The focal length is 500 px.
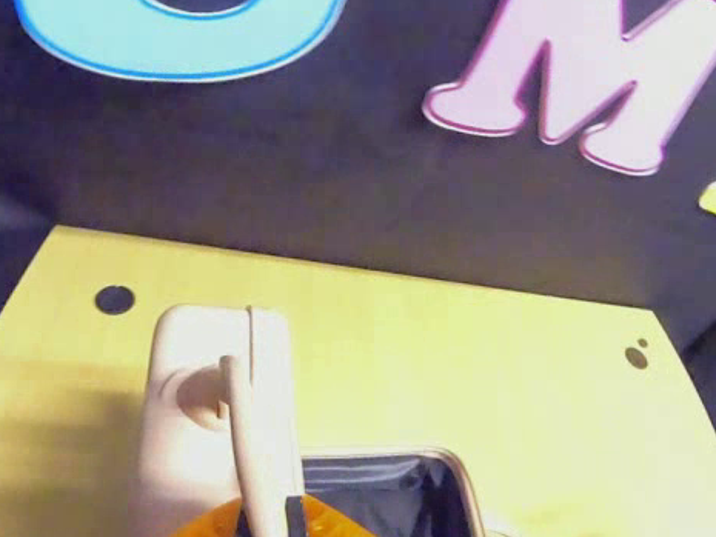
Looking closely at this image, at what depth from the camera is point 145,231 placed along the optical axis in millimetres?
662

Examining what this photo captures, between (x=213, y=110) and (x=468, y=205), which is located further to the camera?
(x=468, y=205)

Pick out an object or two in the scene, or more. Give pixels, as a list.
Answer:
- suitcase lid (257, 416)

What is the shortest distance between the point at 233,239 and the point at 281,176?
0.543 ft

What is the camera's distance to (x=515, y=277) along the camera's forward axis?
2.465 feet

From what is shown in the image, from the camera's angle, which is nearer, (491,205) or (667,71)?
(667,71)

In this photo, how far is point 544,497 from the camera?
0.53m

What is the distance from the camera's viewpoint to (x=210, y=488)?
7.51 inches

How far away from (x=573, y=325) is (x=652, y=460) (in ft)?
0.99

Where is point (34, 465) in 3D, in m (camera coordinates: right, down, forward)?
(-0.320, 0.231, 0.384)

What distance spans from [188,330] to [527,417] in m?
0.53

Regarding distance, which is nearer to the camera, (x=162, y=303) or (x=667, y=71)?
(x=667, y=71)

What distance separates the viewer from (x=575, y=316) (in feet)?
2.71

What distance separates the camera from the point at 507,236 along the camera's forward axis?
65.5 centimetres

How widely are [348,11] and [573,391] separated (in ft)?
2.12

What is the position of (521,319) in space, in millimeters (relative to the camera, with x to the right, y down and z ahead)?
(272, 93, 783)

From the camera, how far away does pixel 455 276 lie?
2.449 ft

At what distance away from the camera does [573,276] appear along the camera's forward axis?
74.3cm
